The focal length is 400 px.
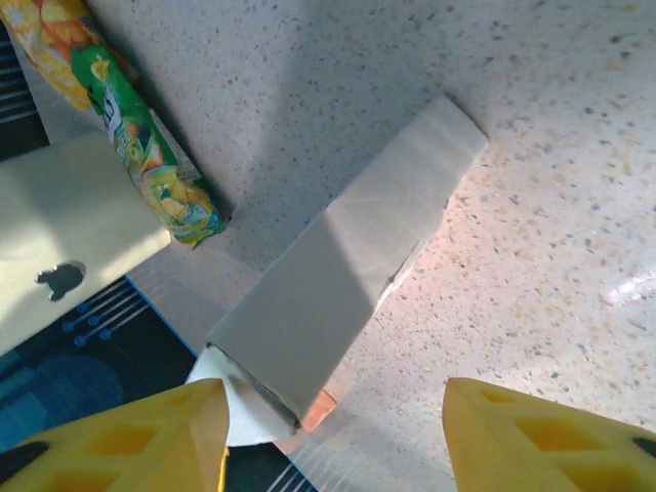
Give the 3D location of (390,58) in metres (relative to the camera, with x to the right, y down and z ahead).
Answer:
(0.025, -0.080, 0.166)

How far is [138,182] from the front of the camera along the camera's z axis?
1.126 feet

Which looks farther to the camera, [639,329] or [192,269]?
[192,269]

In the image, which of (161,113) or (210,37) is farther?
(161,113)

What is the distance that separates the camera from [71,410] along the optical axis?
0.697m

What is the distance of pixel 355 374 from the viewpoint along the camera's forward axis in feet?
1.147

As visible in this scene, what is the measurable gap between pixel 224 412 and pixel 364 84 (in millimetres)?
149

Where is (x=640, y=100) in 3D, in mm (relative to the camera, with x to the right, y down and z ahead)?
(94, -45, 120)

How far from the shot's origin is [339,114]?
0.201 m

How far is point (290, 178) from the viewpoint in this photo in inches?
10.13

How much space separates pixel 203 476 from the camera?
7.8cm

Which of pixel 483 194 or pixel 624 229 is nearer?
pixel 624 229

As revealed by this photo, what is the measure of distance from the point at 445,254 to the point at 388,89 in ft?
0.280

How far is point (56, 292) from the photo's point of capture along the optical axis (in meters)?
0.383

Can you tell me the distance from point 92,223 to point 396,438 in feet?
1.133

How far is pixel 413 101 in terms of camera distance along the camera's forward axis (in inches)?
6.70

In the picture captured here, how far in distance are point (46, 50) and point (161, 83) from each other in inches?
4.19

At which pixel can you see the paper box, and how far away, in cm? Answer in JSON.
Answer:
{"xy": [349, 272], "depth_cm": 11.9}
